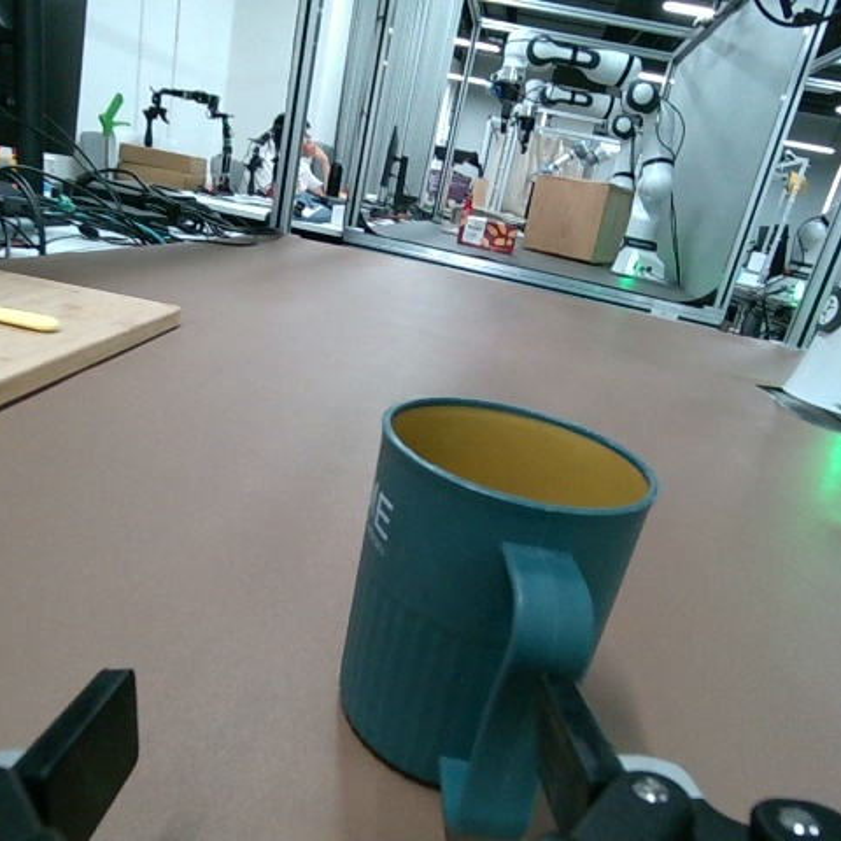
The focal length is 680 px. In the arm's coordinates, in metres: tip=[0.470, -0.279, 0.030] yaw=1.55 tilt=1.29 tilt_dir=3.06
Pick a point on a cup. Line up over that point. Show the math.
Cup: at (507, 512)
Going straight down, the gripper lands at: (315, 808)
Gap right in the picture ≈ 0.032 m
Gap up in the picture ≈ 0.010 m
Picture right, in the arm's axes = (cos(yaw), sin(yaw)) = (cos(1.55), sin(1.55)) = (0.021, 1.000)
Picture up, in the arm's axes = (-sin(yaw), cos(yaw)) = (-1.000, 0.021)
Move = gap right × picture right + gap up × picture up = 0.032 × (0.021, 1.000) + 0.010 × (-1.000, 0.021) = (-0.009, 0.032) m
New position = tip + move = (0.470, -0.279) + (-0.009, 0.032) = (0.461, -0.247) m
Length of the move = √((-0.009)² + 0.032²) = 0.033 m
Lined up before the move (within 0.02 m)? 0.033 ≥ 0.02, so no
